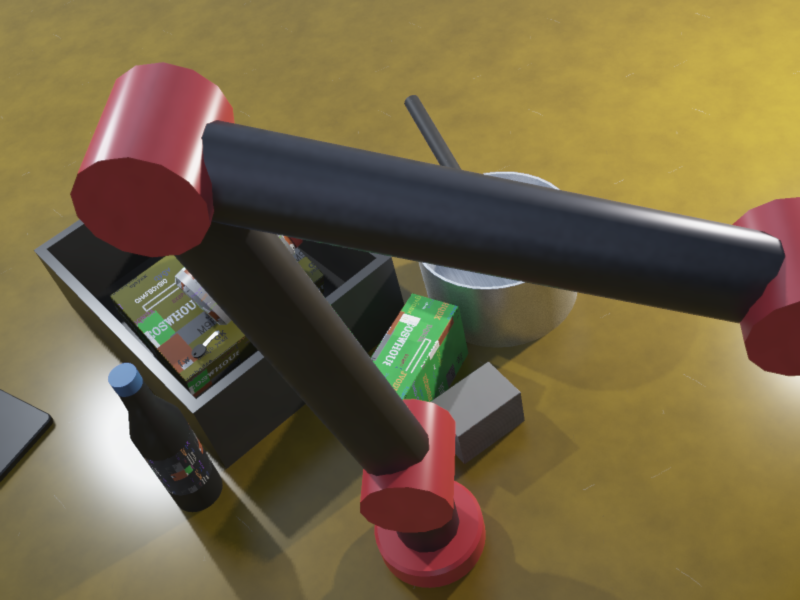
Distance from camera to the block @ (481, 410): does it exceed 2000 mm? Reply YES or NO.
NO.
How much more distant from the viewpoint is the bottle @ (166, 442) than the spot at pixel (125, 227)? Roughly is fine. Reply in plain English.
Around 388 mm, I think.
Measure the straight-line distance from the bottle @ (166, 442) to the block @ (481, 410). Roughly is fine. Reply in plain English.
Around 344 mm.
Next: the spot at pixel (130, 263) or the spot at pixel (195, 9), which is closer to the camera? Reply in plain English.
The spot at pixel (130, 263), I think.
Which is at less depth: the spot at pixel (388, 358) or the spot at pixel (23, 24)? Reply in plain English.
Should be the spot at pixel (388, 358).
Where along the depth axis is the spot at pixel (798, 284), counting from the camera? Roughly is fine. Reply in plain English.
Approximately 643 mm.
how far away is the spot at pixel (395, 7) from the camera in this shot
Roughly is fine. Reply in plain English.
Depth: 1741 mm.
